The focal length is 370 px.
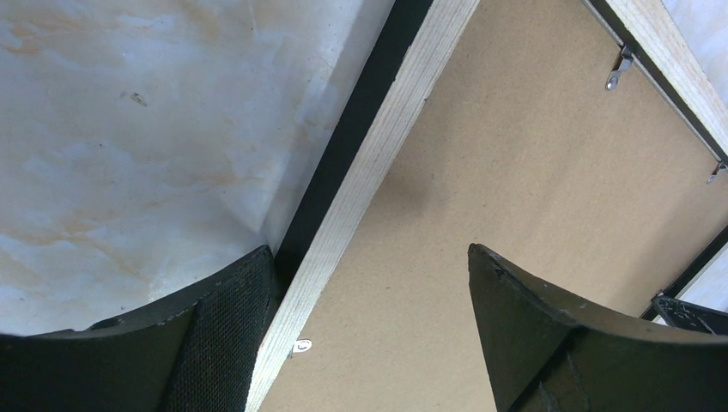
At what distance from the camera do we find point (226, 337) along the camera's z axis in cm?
10.1

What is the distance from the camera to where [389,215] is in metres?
0.16

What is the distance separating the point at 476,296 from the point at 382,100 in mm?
77

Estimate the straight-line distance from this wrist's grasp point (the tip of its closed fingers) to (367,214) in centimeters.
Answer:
1.8

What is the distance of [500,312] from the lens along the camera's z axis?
10.9 cm

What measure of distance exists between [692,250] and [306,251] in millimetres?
438

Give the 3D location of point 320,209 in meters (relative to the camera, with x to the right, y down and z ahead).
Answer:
(-0.018, 0.001, 0.137)

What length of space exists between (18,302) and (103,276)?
0.079 feet

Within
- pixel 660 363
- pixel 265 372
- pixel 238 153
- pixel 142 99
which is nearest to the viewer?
pixel 660 363

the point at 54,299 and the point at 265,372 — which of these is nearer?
the point at 54,299

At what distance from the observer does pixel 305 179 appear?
0.461 feet

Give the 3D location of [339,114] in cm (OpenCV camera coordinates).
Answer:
(-1.1, -3.3, 13.3)

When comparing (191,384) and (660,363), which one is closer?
(660,363)

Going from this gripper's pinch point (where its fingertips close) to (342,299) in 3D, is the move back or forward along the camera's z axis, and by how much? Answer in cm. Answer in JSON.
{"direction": "forward", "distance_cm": 2.5}

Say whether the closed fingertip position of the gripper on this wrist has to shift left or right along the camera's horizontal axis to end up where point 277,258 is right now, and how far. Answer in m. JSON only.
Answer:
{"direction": "left", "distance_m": 0.037}

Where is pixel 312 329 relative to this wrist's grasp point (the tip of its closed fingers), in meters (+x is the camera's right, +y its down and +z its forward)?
(-0.027, 0.039, 0.026)

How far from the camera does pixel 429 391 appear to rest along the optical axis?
26.2 centimetres

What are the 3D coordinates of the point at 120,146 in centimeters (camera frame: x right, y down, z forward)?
(-7.3, -1.7, 10.8)

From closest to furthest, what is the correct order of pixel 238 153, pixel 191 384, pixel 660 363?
pixel 660 363, pixel 191 384, pixel 238 153

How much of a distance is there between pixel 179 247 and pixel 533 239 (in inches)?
7.64

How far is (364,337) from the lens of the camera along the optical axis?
0.645ft

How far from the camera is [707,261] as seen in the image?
0.40 meters

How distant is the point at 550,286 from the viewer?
3.91 inches

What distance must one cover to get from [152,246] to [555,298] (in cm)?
12.7

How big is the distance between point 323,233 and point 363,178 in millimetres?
25

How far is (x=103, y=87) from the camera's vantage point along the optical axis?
3.87 inches

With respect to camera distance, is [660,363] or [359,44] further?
[359,44]
